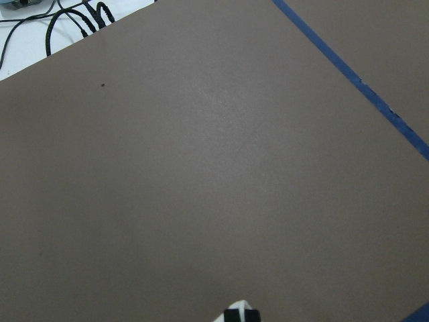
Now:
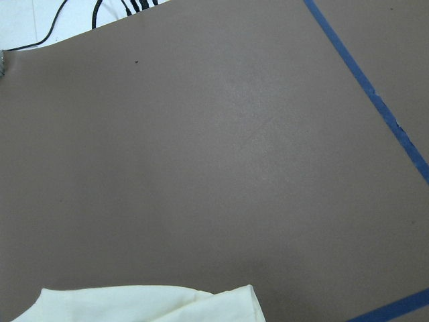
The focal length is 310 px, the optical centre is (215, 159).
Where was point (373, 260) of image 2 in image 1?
[398, 260]
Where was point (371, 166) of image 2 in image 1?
[374, 158]
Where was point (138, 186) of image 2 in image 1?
[127, 222]
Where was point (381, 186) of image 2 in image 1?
[389, 178]
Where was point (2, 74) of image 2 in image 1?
out of view
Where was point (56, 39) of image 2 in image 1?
[8, 72]
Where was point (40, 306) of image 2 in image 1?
out of view
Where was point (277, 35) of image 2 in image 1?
[249, 37]
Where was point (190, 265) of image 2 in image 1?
[202, 303]
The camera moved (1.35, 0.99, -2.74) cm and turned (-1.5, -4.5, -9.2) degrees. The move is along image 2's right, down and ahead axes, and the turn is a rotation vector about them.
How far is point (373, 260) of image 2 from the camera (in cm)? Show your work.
Match in image 1: (398, 260)
Lens distortion: small
Without the rotation = (398, 260) rotated by (1.5, 4.5, 9.2) degrees = (411, 287)
Parallax in x = 411 - 373 = 38 px
Pixels from centre = 411 - 215 = 196 px
Depth = (focal length · move right - pixels from centre · move ahead) / parallax = (310 · 1.35 - 196 · (-2.74)) / 38 = (418.5 - (-537.04)) / 38 = 955.54 / 38 = 25.1 cm
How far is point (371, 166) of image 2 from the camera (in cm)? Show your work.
Match in image 1: (374, 158)
Lens distortion: small
Without the rotation = (374, 158) rotated by (1.5, 4.5, 9.2) degrees = (405, 178)
Parallax in x = 405 - 371 = 34 px
Pixels from centre = 405 - 215 = 190 px
Depth = (focal length · move right - pixels from centre · move ahead) / parallax = (310 · 1.35 - 190 · (-2.74)) / 34 = (418.5 - (-520.6)) / 34 = 939.1 / 34 = 27.6 cm
